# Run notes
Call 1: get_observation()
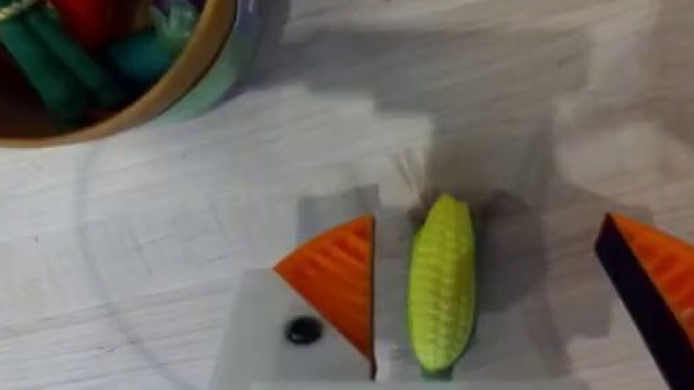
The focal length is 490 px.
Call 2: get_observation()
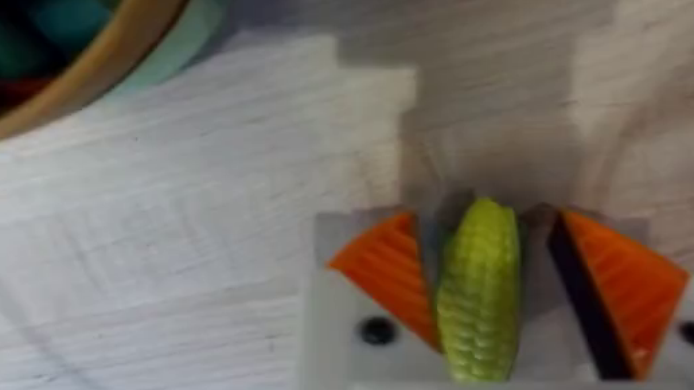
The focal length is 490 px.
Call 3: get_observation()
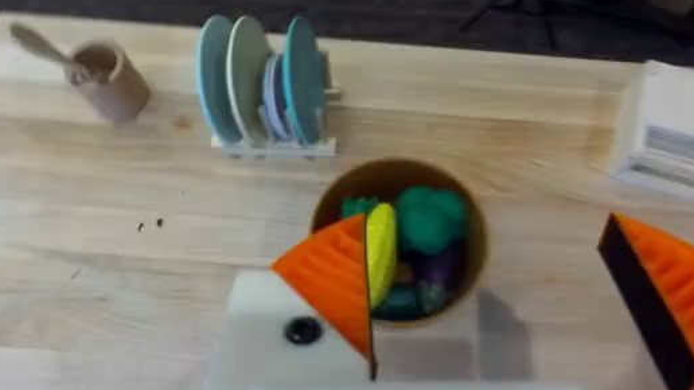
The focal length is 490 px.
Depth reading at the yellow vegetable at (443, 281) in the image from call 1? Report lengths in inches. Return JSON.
{"answer_in": 8.9}
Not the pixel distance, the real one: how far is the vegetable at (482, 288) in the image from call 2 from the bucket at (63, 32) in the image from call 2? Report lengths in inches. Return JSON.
{"answer_in": 6.1}
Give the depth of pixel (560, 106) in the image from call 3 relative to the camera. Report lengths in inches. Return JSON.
{"answer_in": 20.8}
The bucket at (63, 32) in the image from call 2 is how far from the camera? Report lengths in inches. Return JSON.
{"answer_in": 5.7}
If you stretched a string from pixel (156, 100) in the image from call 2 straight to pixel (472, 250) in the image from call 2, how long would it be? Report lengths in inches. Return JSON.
{"answer_in": 5.2}
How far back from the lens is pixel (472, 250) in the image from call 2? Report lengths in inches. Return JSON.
{"answer_in": 6.9}
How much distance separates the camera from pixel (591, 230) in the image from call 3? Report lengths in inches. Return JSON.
{"answer_in": 18.6}
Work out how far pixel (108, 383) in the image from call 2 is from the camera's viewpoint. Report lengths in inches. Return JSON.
{"answer_in": 8.7}
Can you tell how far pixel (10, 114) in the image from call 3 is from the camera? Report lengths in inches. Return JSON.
{"answer_in": 21.6}
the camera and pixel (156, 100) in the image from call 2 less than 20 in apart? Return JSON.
{"answer": true}
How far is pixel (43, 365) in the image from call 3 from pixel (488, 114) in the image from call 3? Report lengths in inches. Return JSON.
{"answer_in": 19.4}
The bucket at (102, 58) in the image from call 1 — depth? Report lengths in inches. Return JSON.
{"answer_in": 8.4}
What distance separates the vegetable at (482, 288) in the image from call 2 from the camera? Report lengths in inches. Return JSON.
{"answer_in": 6.9}
